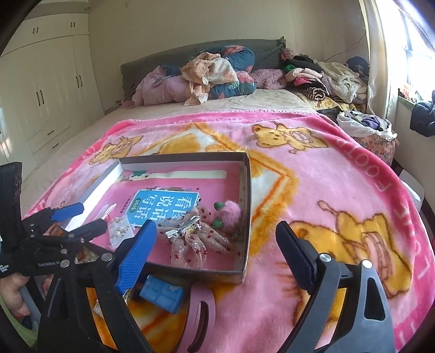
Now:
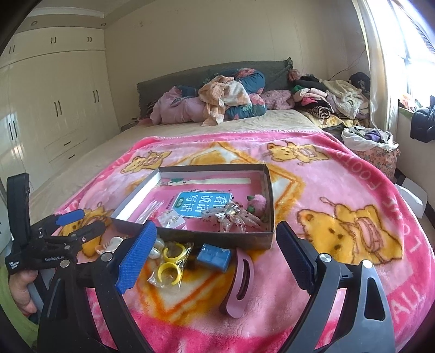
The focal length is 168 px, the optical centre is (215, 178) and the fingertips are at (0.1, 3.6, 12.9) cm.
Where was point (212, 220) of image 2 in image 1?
[164, 238]
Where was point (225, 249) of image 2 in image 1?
[175, 287]
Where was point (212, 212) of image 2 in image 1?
[165, 227]
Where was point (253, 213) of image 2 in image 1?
[221, 231]
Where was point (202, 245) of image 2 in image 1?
[147, 276]
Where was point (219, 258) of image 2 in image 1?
[167, 298]
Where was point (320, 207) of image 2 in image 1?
[319, 217]
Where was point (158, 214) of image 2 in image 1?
[108, 221]
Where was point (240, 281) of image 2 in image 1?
[193, 330]
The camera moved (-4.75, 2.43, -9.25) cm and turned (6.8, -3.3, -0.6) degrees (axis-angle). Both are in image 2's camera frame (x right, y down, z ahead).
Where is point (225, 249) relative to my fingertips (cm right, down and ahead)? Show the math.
Match in image 1: (175, 287)
Lens distortion: too large to triangulate
Estimated depth: about 21.7 cm
Right of the camera: about 1.3 cm
Down from the camera: about 9.9 cm
From the fingertips = (right, down, depth) - fingertips = (1.3, 9.9, 21.7) - (0.1, 3.6, 12.9) = (1.2, 6.3, 8.8) cm
If I closed now, would that point be between the fingertips? no
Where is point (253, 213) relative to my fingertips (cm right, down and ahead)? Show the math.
Match in image 1: (221, 231)
Lens distortion: small
Corrected for the turn = (221, 231) rotated by (-6.8, 3.3, 0.6) degrees = (231, 254)
Disparity in y = 254 - 213 = 41 px
Pixels from centre = 254 - 178 = 76 px
Depth = (focal length * move down - pixels from centre * move ahead) / disparity = (168 * 2.43 - 76 * (-9.25)) / 41 = (408.24 - (-703)) / 41 = 1111.24 / 41 = 27.1 cm
Right of the camera: about 6.4 cm
Down from the camera: about 5.9 cm
From the fingertips = (right, down, depth) - fingertips = (6.4, 5.9, 27.1) - (0.1, 3.6, 12.9) = (6.3, 2.3, 14.2) cm
If I closed now, would that point be between the fingertips? no
